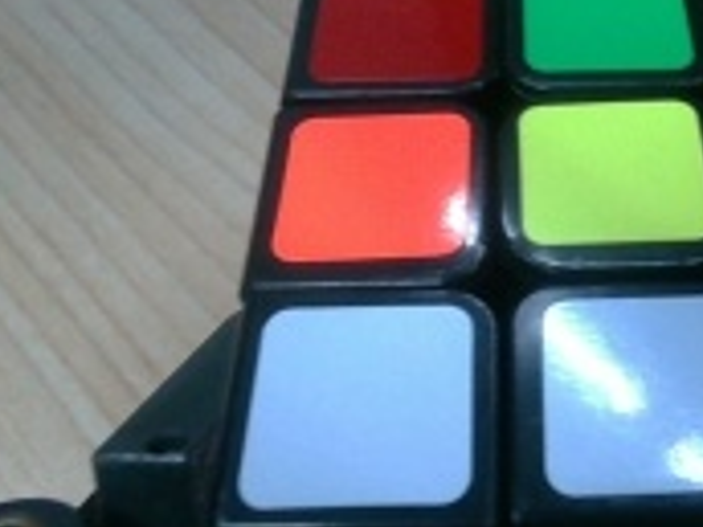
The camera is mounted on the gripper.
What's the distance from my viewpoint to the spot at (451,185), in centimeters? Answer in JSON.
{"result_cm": 6.2}
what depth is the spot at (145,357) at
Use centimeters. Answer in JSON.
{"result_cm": 13.4}
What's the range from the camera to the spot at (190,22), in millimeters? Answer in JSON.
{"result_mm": 178}
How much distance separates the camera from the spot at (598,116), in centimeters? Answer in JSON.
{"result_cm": 6.4}
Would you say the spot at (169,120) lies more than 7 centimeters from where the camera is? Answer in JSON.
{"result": true}
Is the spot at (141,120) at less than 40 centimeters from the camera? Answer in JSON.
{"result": true}
